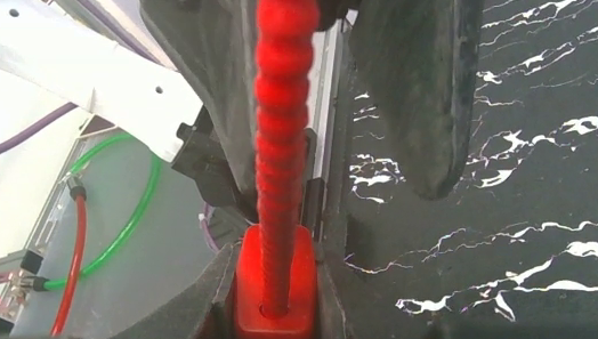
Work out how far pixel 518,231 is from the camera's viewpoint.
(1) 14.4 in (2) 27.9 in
(1) 14.4 in
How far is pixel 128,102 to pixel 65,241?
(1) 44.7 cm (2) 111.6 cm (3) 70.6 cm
(1) 44.7 cm
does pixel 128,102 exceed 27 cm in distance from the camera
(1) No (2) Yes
(2) Yes
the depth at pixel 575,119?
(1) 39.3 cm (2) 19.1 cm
(1) 39.3 cm
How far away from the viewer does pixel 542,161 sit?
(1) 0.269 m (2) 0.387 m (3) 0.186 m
(2) 0.387 m
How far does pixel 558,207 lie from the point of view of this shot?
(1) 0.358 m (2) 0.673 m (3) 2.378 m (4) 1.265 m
(1) 0.358 m
